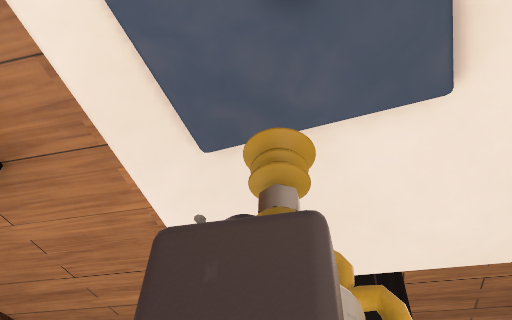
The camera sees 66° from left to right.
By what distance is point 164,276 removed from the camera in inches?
2.51

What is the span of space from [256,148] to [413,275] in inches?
86.67

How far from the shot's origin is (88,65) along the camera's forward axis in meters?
0.347

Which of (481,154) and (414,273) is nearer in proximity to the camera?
(481,154)

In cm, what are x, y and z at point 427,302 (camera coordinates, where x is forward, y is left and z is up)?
(229.4, -100.0, -83.1)

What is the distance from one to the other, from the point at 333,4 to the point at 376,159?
190 millimetres

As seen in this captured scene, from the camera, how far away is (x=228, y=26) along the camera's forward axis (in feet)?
0.973

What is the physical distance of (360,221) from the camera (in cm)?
49.9

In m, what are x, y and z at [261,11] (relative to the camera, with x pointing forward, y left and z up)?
(0.287, -0.004, 0.108)

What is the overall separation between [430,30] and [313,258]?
0.936 feet

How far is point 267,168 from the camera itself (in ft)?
0.393

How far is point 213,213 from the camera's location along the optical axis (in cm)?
49.8

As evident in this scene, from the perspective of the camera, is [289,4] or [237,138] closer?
[289,4]

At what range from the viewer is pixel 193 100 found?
0.348 metres

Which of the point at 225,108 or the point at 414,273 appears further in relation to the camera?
the point at 414,273

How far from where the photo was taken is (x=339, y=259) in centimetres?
10.0

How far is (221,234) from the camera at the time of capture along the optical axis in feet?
0.219

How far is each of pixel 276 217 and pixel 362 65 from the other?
27.6 centimetres

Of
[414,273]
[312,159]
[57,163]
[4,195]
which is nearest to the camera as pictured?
[312,159]

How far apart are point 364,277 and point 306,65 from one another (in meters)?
1.177

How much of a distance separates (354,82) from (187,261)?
0.955ft

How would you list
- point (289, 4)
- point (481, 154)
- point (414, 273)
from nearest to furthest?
point (289, 4) → point (481, 154) → point (414, 273)

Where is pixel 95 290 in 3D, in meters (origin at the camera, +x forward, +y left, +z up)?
(2.344, 0.956, -0.777)
